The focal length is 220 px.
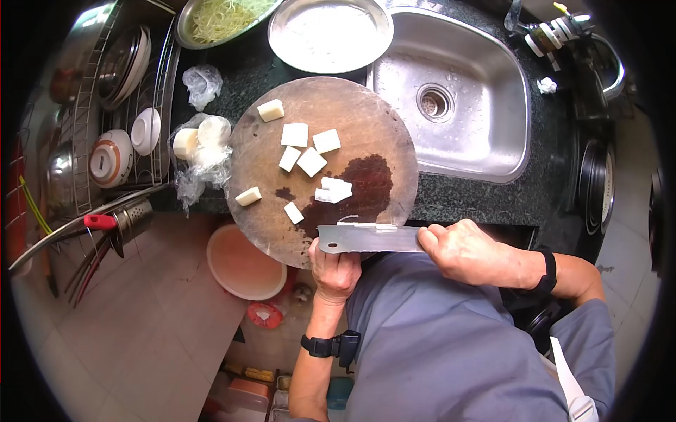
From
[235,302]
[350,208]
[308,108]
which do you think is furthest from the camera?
[235,302]

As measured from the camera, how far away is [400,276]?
366mm

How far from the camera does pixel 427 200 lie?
0.374m

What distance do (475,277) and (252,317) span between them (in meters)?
1.414

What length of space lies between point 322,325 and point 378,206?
0.220m

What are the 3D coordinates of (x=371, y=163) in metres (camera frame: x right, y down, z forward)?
(0.052, -0.089, 0.313)

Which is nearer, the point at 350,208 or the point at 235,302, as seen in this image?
the point at 350,208

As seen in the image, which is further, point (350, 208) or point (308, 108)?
point (350, 208)

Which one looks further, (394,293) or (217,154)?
(394,293)

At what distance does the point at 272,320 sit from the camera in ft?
4.243

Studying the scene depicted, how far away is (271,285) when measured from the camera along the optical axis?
105.9 centimetres

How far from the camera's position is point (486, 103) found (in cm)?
42.3

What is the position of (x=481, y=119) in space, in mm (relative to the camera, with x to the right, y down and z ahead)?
(400, -286, 451)

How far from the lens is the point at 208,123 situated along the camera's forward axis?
0.932 feet

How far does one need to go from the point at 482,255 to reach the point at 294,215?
273 mm

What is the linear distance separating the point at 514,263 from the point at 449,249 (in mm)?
97

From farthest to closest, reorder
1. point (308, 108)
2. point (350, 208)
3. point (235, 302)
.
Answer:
point (235, 302) → point (350, 208) → point (308, 108)

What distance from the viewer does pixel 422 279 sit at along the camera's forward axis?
1.059 feet

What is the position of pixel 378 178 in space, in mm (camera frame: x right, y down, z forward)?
(64, -66, 319)

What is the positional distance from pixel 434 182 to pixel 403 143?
110 millimetres

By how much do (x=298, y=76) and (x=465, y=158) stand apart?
0.453 metres

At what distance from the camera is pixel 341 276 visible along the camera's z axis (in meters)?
0.310

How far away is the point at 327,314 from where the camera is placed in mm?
349
